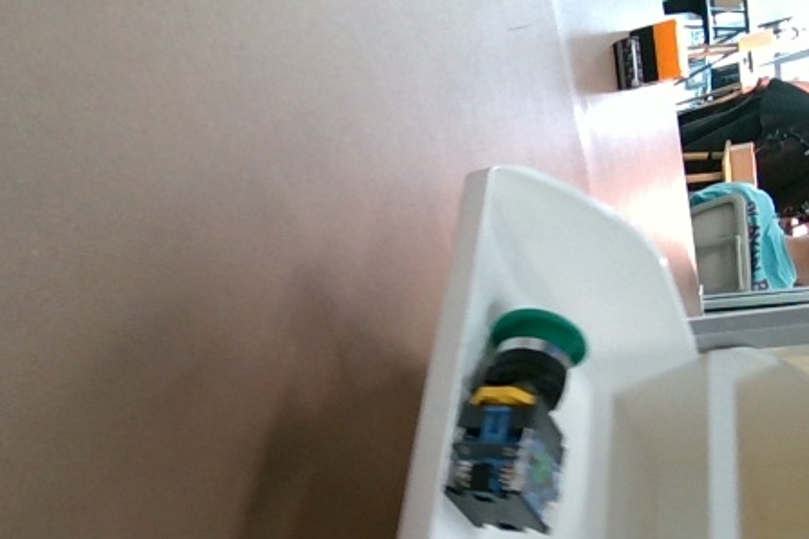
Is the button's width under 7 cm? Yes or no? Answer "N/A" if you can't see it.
Yes
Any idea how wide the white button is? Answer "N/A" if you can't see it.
N/A
